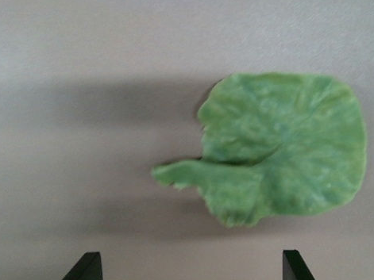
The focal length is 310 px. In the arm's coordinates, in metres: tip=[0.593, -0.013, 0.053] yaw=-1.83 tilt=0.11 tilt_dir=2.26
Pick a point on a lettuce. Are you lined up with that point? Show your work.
Lettuce: at (283, 148)
Going straight down, the gripper lands at: (202, 208)
Gap right in the image ≈ 0.055 m
Gap up in the image ≈ 0.046 m
Image right, in the arm's axes = (cos(yaw), sin(yaw)) = (cos(-1.83), sin(-1.83)) = (-0.256, -0.967)
Image up, in the arm's axes = (-sin(yaw), cos(yaw)) = (0.967, -0.256)
Move = gap right * image right + gap up * image up = 0.055 * (-0.256, -0.967) + 0.046 * (0.967, -0.256) = (0.030, -0.065) m
Target = tip + move = (0.593, -0.013) + (0.030, -0.065) = (0.623, -0.078) m
Length of the move = sqrt(0.030^2 + (-0.065)^2) = 0.072 m
Lined up (within 0.02 m)? 0.072 >= 0.02, so no
